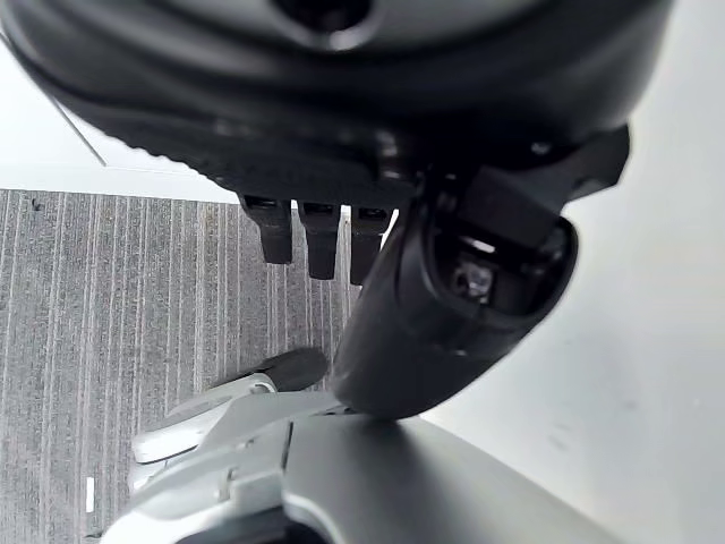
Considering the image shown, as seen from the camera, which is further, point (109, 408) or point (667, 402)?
point (109, 408)

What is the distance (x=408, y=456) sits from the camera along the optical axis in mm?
77

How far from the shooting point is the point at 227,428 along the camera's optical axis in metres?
0.202

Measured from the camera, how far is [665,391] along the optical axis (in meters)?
0.129

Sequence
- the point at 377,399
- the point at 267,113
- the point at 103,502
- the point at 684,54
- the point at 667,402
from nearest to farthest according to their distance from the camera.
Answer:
the point at 267,113
the point at 377,399
the point at 684,54
the point at 667,402
the point at 103,502

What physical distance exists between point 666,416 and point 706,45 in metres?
0.125

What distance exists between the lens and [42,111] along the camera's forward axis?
1.198 feet

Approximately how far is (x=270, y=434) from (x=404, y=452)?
36 millimetres

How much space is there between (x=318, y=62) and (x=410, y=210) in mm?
24

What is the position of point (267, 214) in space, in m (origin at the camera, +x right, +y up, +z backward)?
(-0.034, 0.022, -0.106)

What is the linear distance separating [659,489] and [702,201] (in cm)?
11.3

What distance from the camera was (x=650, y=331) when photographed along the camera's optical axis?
0.128 meters

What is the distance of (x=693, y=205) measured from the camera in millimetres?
108

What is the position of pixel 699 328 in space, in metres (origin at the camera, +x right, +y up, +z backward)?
(0.108, -0.015, -0.116)

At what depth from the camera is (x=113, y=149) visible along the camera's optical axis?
0.445 meters

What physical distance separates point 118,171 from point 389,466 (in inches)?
23.56

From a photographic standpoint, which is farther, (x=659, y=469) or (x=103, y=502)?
(x=103, y=502)

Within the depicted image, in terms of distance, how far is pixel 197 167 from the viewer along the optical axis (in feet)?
0.207

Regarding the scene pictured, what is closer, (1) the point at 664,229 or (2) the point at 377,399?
(2) the point at 377,399

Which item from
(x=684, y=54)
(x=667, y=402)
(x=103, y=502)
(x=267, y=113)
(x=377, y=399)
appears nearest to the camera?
(x=267, y=113)

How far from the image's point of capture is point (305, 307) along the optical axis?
60.4 cm

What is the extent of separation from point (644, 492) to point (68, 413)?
0.678 meters

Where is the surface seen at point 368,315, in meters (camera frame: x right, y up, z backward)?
(-0.002, -0.006, -0.067)
